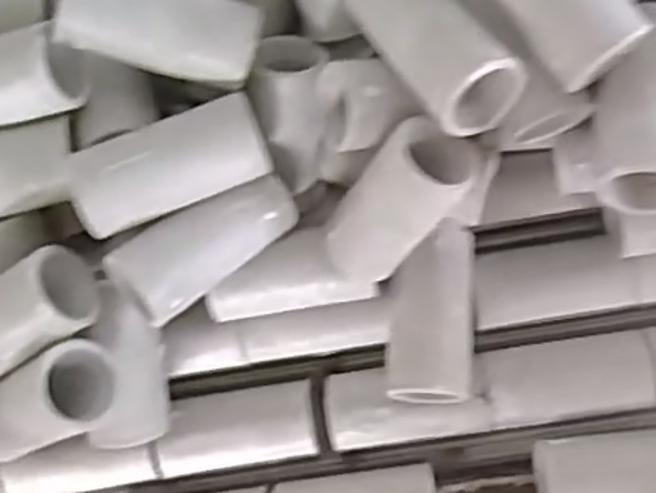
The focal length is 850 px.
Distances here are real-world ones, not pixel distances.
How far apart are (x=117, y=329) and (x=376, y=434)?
0.139 metres

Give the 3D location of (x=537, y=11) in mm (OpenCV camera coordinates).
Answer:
(82, -92, 325)

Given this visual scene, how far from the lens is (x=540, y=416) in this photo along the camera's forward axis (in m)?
0.428

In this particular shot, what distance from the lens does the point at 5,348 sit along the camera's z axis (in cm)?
38.8

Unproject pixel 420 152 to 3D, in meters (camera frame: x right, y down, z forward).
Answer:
(0.039, -0.040, 0.354)

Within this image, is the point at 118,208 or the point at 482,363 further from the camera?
the point at 482,363

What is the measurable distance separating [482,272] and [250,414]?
0.142 m

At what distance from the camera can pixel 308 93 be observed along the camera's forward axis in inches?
15.40

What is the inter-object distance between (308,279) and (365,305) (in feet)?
0.148

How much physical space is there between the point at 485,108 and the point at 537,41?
0.118ft

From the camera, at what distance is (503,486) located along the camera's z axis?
468 millimetres

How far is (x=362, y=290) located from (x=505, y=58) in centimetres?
14.3

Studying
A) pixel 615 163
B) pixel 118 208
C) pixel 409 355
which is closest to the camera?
pixel 615 163

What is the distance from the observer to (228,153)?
0.380 meters

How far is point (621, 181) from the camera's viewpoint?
1.115 ft

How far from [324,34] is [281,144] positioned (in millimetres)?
57

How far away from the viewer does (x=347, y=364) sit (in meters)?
0.471

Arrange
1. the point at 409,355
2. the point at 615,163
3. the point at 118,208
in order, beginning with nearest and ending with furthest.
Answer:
the point at 615,163 < the point at 118,208 < the point at 409,355

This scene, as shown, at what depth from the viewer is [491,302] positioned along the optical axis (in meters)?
0.433

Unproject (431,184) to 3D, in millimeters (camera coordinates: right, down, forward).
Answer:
(43, -26, 354)

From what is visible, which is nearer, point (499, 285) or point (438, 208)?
point (438, 208)

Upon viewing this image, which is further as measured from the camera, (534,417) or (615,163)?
(534,417)

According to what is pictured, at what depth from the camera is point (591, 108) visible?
35.4cm
